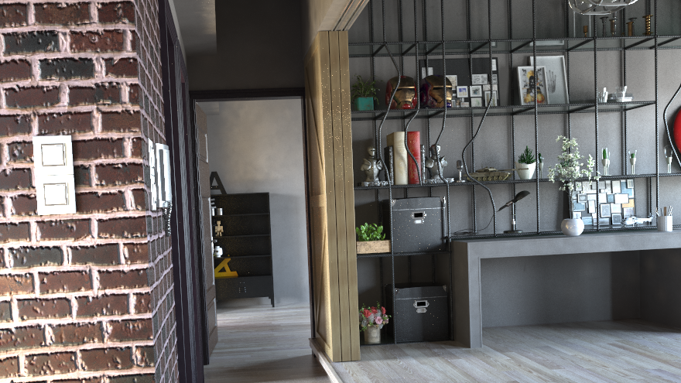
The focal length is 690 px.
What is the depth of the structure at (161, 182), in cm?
282.8
